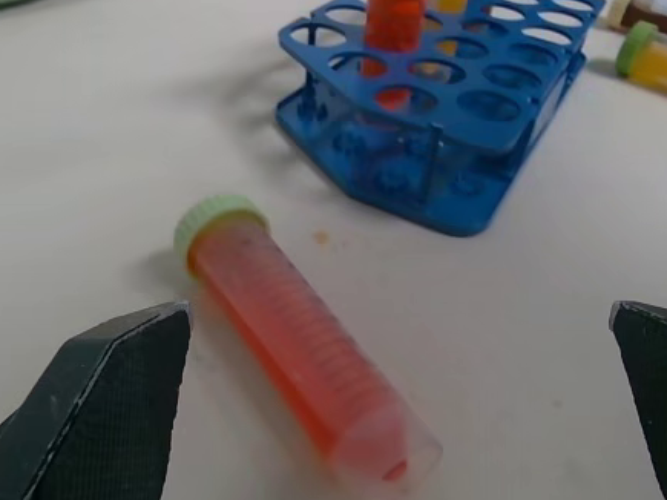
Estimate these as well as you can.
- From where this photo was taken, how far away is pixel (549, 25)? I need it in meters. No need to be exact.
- 0.34 meters
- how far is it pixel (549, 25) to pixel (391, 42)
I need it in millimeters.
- 112 millimeters
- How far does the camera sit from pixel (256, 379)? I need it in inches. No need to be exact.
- 7 inches
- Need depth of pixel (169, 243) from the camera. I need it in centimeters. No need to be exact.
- 23 centimeters
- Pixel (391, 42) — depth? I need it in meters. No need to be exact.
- 0.29 meters
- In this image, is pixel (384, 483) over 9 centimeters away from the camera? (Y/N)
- Y
